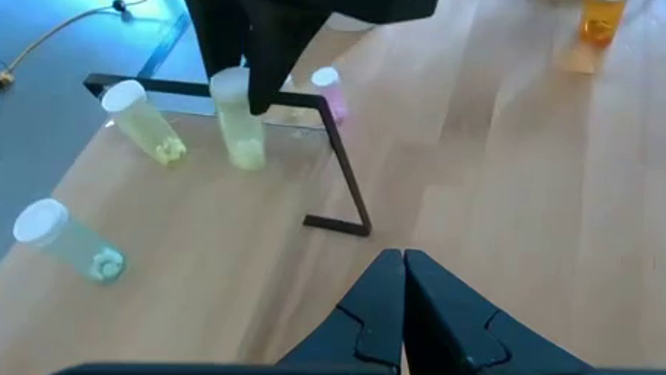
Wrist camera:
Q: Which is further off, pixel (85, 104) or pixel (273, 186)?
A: pixel (85, 104)
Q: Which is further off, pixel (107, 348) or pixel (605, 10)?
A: pixel (605, 10)
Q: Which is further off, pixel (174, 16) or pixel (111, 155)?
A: pixel (174, 16)
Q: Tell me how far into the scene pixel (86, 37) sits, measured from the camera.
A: 95.5 inches
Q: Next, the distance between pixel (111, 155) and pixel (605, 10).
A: 19.3 inches
